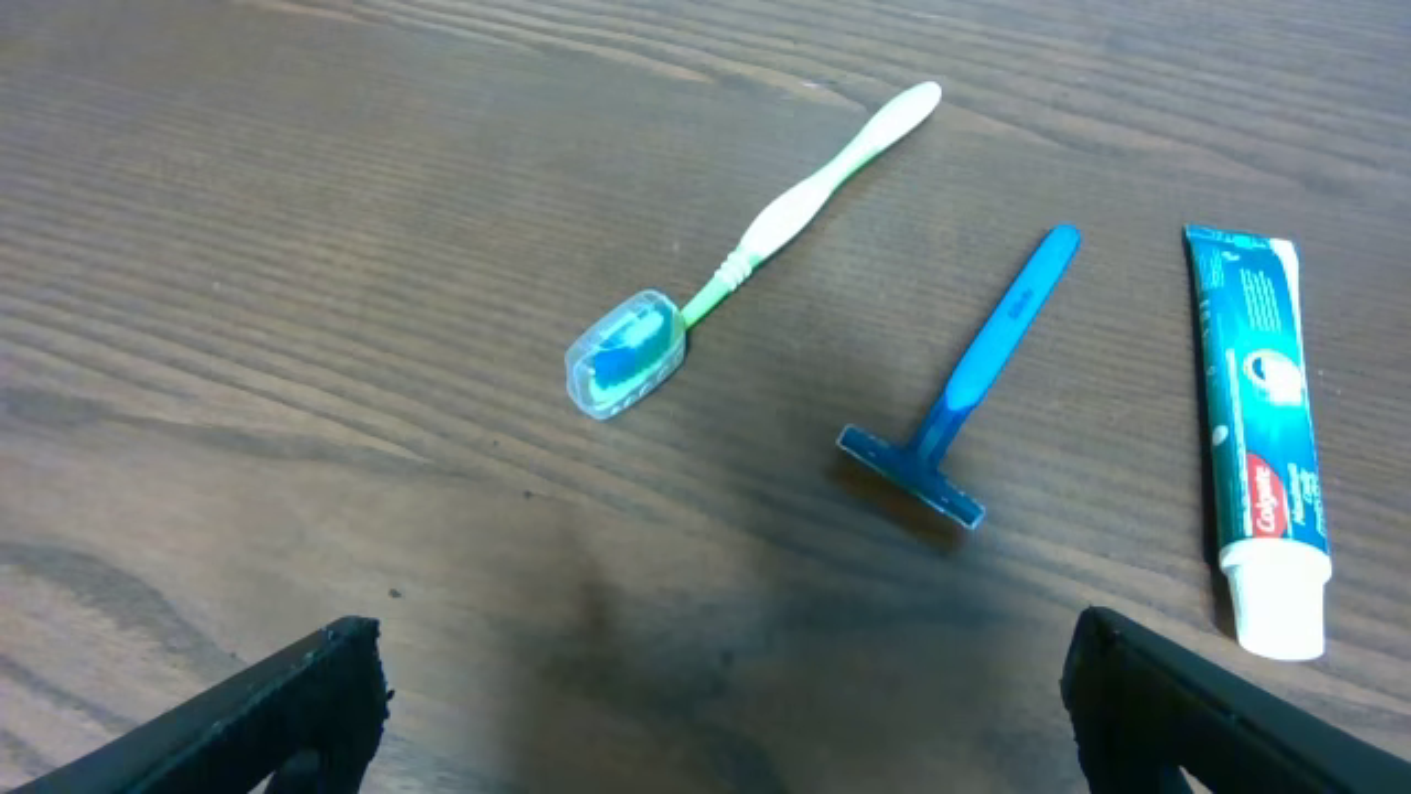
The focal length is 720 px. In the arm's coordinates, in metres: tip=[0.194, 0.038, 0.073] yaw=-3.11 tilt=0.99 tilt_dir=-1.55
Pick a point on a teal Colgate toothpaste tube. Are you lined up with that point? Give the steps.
Teal Colgate toothpaste tube: pixel (1275, 561)
Spot straight below the gripper: (698, 727)
Gap right in the picture ≈ 0.138 m
Gap up in the picture ≈ 0.034 m
Picture right, in the arm's axes = (cos(yaw), sin(yaw)) = (cos(-3.11), sin(-3.11)) = (-1.000, -0.032)
Picture up, in the arm's axes = (-sin(yaw), cos(yaw)) = (0.032, -1.000)
Move = gap right · picture right + gap up · picture up = 0.138 · (-1.000, -0.032) + 0.034 · (0.032, -1.000) = (-0.137, -0.038) m
Target = tip + move = (0.194, 0.038) + (-0.137, -0.038) = (0.057, 0.000) m
Distance to move = √((-0.137)² + (-0.038)²) = 0.142 m
Lined up (within 0.02 m)? 0.142 ≥ 0.02, so no
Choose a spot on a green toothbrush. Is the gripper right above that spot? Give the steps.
Green toothbrush: pixel (625, 353)
Spot straight below the gripper: (698, 727)
Gap right in the picture ≈ -0.021 m
Gap up in the picture ≈ 0.091 m
Picture right, in the arm's axes = (cos(yaw), sin(yaw)) = (cos(-3.11), sin(-3.11)) = (-1.000, -0.032)
Picture up, in the arm's axes = (-sin(yaw), cos(yaw)) = (0.032, -1.000)
Move = gap right · picture right + gap up · picture up = -0.021 · (-1.000, -0.032) + 0.091 · (0.032, -1.000) = (0.024, -0.090) m
Target = tip + move = (0.194, 0.038) + (0.024, -0.090) = (0.218, -0.052) m
Distance to move = √(0.024² + (-0.090)²) = 0.093 m
Lined up (within 0.02 m)? 0.093 ≥ 0.02, so no
